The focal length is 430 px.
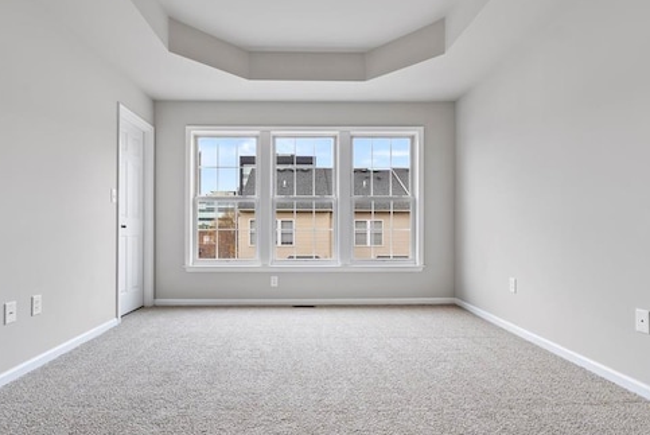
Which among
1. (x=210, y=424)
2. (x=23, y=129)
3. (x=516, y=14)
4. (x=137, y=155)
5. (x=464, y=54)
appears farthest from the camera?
(x=137, y=155)

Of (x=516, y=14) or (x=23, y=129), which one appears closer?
(x=23, y=129)

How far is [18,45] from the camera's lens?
7.87ft

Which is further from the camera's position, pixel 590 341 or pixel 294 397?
pixel 590 341

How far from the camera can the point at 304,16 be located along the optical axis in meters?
3.42

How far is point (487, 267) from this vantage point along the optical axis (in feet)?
13.4

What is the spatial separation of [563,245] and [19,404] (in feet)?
10.7

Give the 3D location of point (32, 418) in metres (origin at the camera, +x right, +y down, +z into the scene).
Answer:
(-1.31, 0.90, 1.83)

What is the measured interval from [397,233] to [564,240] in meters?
2.20

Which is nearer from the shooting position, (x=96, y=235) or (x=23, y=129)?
(x=23, y=129)

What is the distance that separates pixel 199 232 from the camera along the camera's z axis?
4.79 meters

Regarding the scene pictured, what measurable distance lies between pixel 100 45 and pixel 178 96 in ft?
4.24

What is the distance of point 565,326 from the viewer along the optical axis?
2893mm

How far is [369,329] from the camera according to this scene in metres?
3.61

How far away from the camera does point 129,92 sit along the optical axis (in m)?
3.96

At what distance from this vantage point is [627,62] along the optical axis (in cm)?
238

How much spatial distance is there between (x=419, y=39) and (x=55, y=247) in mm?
3251

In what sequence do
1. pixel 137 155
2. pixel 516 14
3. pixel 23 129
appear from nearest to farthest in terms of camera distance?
pixel 23 129 < pixel 516 14 < pixel 137 155

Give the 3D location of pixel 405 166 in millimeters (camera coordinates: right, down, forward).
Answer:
(918, -586, 4989)

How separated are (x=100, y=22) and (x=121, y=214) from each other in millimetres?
1776

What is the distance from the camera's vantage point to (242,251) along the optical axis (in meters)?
4.83

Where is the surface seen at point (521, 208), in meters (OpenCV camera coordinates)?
(1.54, -0.07, 3.46)

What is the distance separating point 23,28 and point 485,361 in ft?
11.4
